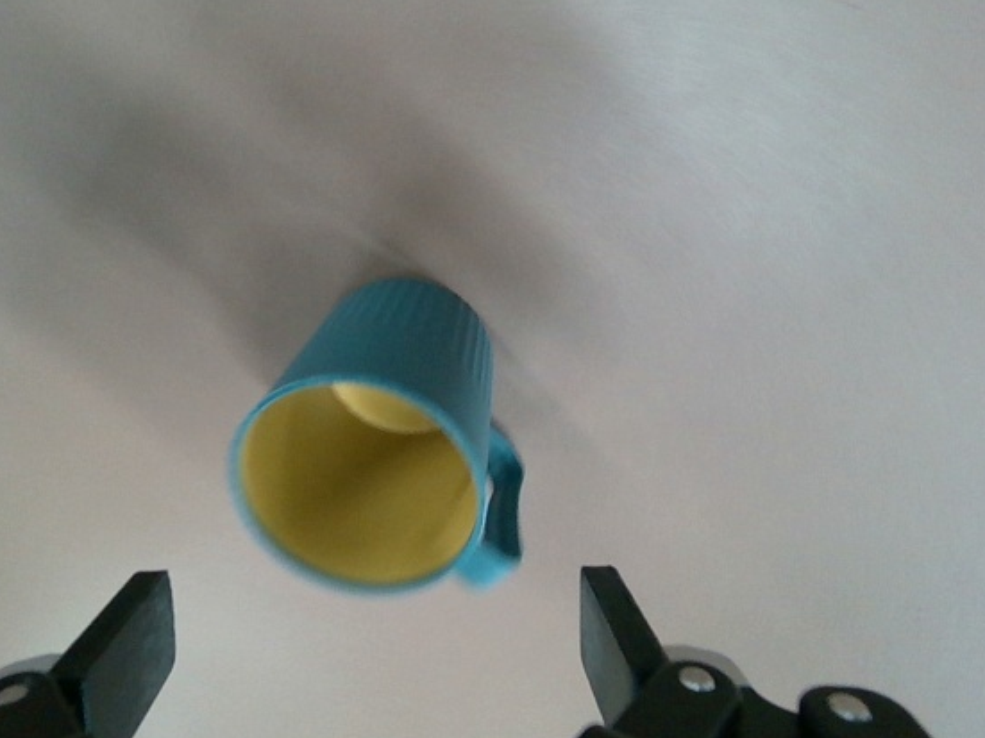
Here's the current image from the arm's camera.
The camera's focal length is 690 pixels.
### What is the distance that the fingertips are from the cup located at (376,476), in mm? Tell me briefly.
About 113 mm straight-line.

### Is the fingertip distance to the handle located at (496,558) shorter than 100 mm?
yes

